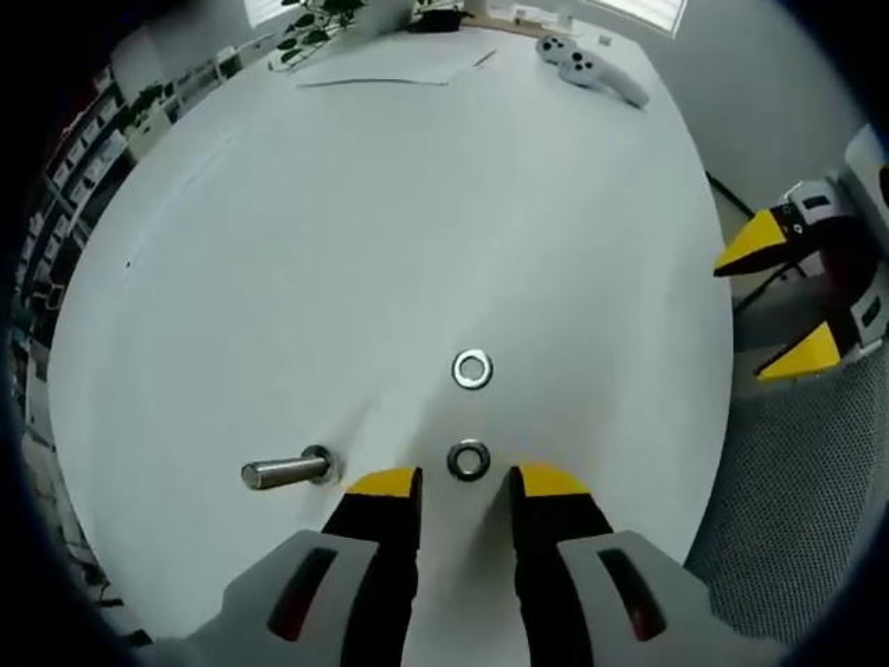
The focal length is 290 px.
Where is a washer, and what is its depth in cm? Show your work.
Pixel: (468, 460)
Edges: (446, 460), (491, 460)
Span in pixels = 491 - 446 = 45 px
Physical span ~ 2.0 cm
Depth = focal length * physical span / span in pixels = 290 * 2.0 / 45 = 12.9 cm
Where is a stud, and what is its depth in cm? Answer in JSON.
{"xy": [285, 471], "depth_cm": 8.7}
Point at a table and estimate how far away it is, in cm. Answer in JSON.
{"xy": [349, 236], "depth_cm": 16.5}
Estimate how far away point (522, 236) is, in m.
0.166
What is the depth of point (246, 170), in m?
0.196
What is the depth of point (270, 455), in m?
0.122
